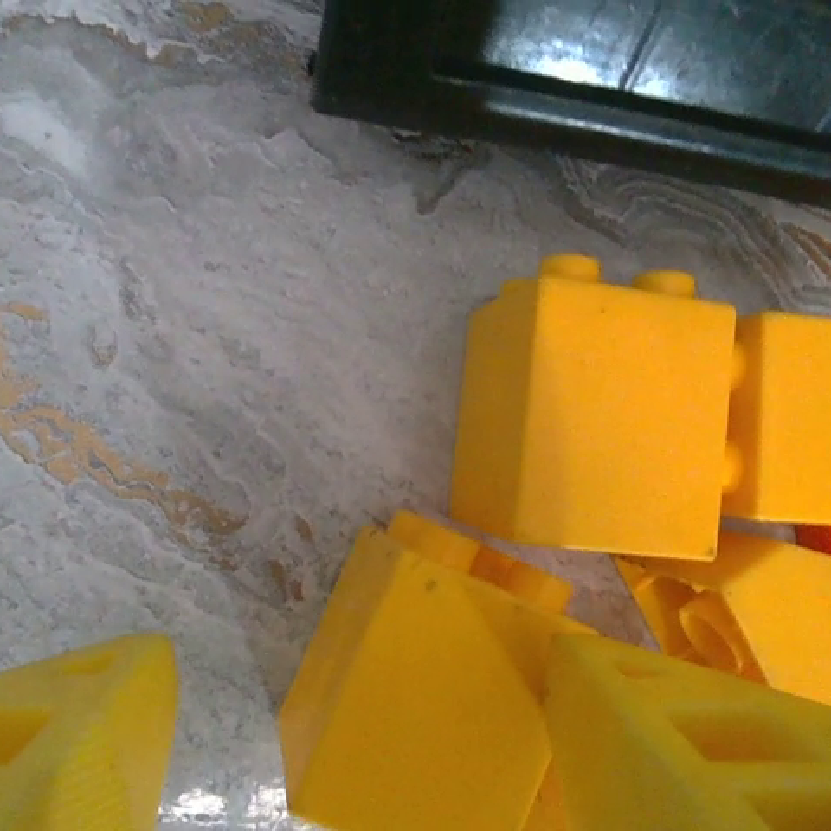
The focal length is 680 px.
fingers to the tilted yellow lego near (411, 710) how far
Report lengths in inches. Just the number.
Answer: 0.3
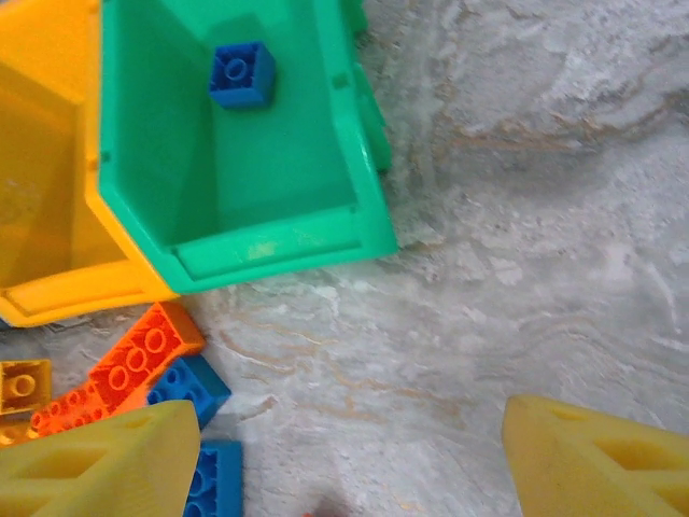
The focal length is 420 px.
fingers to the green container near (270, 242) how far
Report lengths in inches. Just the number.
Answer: 4.6
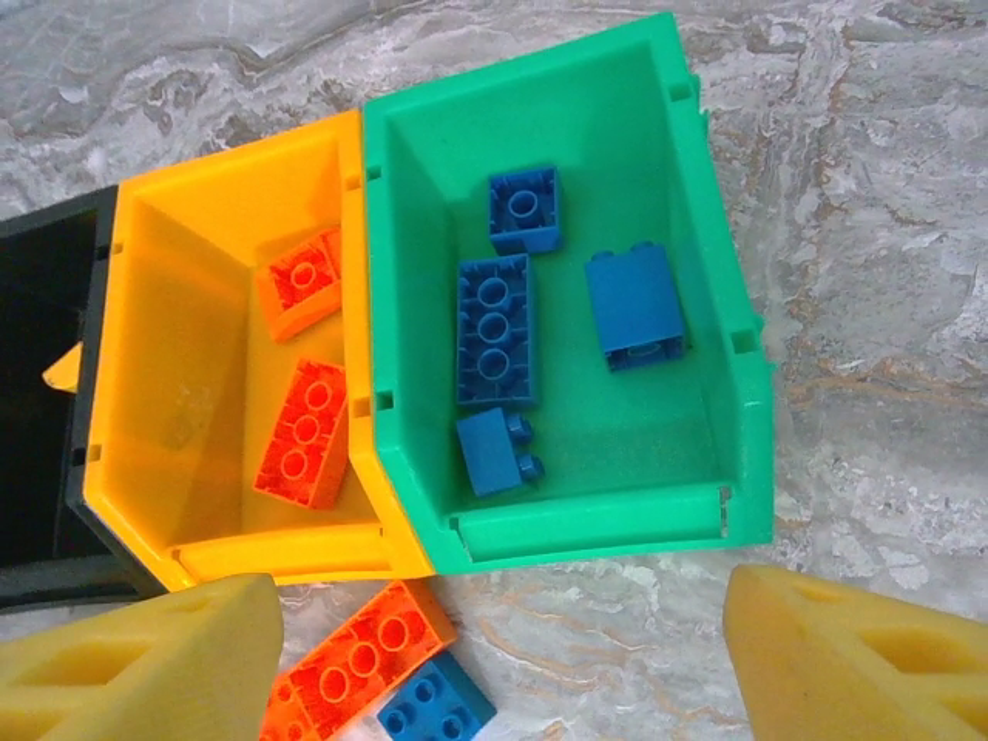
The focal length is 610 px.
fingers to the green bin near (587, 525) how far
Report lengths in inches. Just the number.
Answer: 4.7
